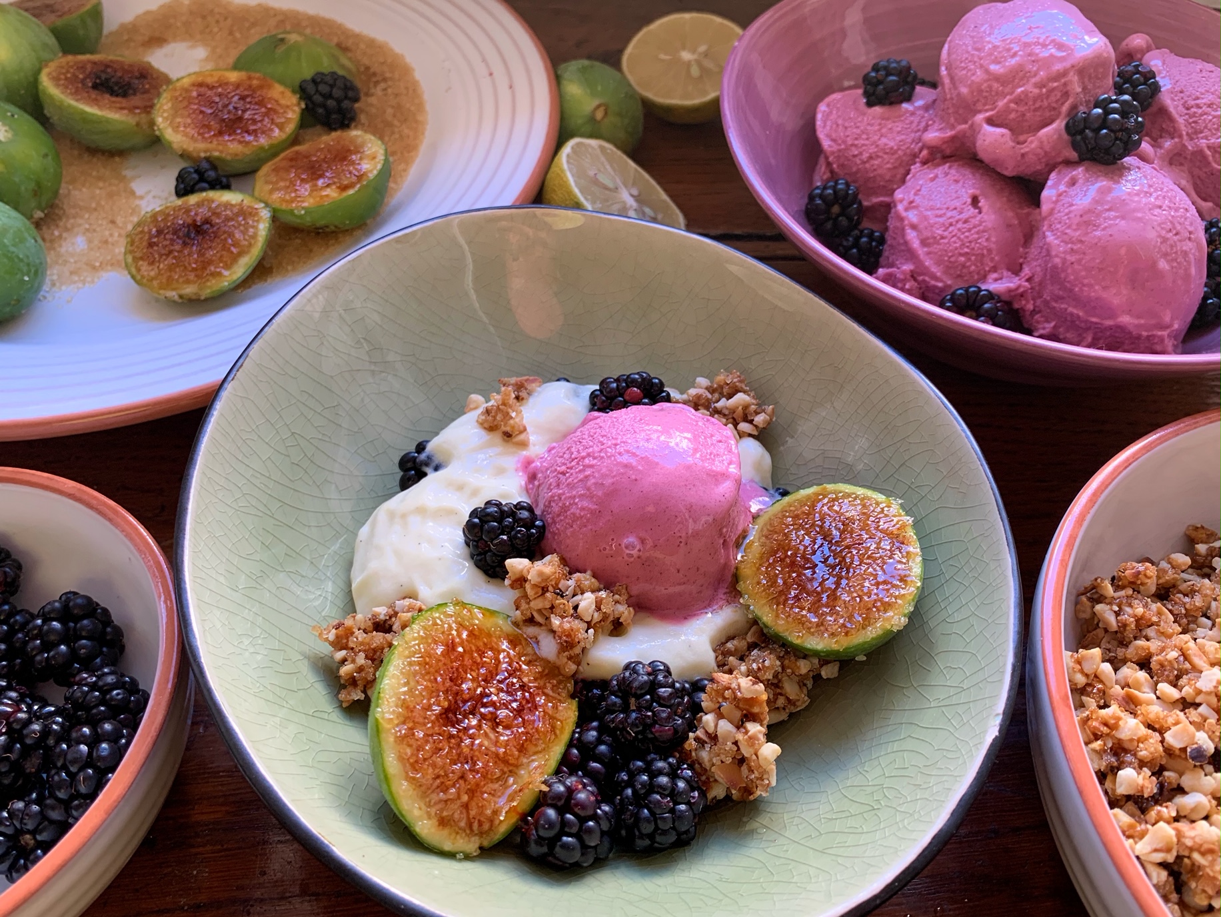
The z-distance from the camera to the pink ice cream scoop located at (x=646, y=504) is 29.8 centimeters.
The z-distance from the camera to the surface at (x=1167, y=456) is 29.8 centimeters.
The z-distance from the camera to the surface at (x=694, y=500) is 29.8 centimeters.
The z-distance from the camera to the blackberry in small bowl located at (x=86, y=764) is 26.3 centimeters.
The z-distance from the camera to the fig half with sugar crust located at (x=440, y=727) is 27.0 centimeters.
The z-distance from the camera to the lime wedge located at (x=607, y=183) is 39.1 centimeters.
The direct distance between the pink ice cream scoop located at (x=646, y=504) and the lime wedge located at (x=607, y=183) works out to 13.4 centimeters.
